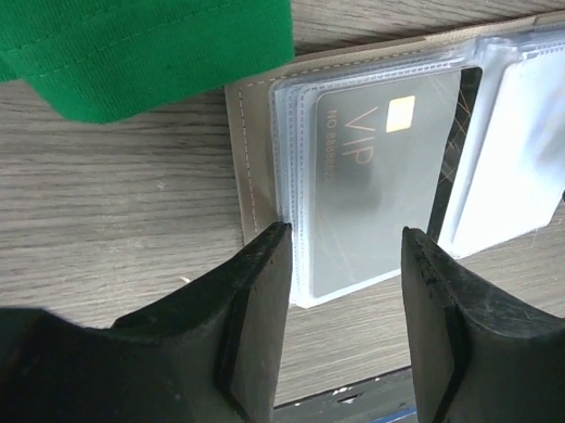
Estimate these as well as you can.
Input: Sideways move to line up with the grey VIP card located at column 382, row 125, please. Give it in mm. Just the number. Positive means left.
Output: -11
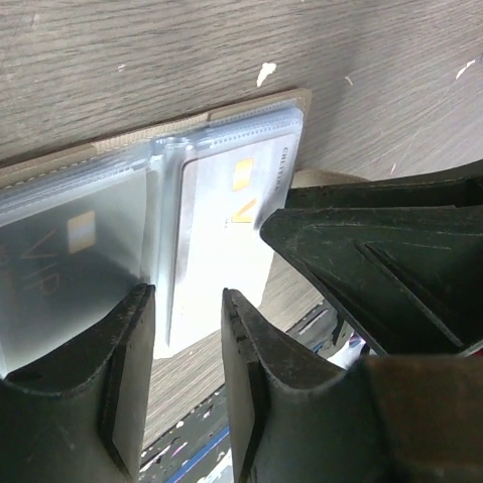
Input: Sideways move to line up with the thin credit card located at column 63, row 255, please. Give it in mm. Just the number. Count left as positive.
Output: 35
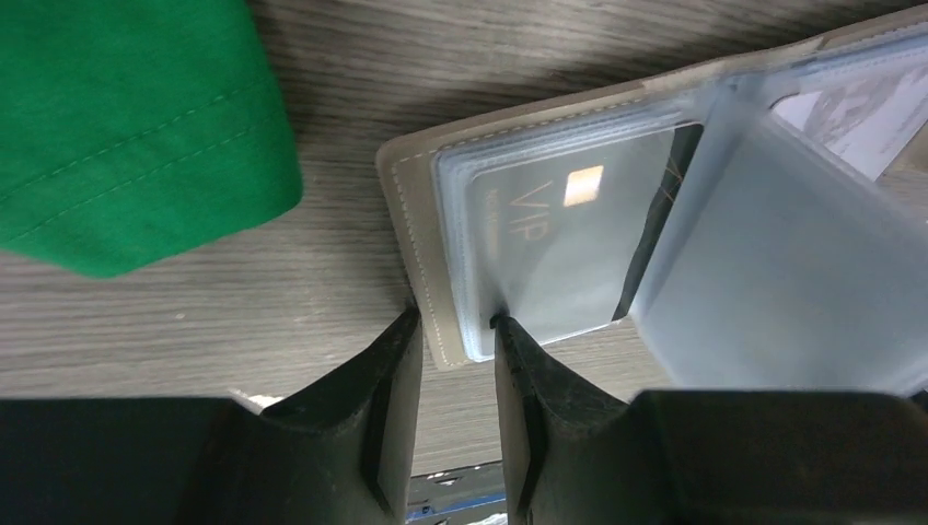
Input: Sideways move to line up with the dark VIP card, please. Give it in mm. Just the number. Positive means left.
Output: -30
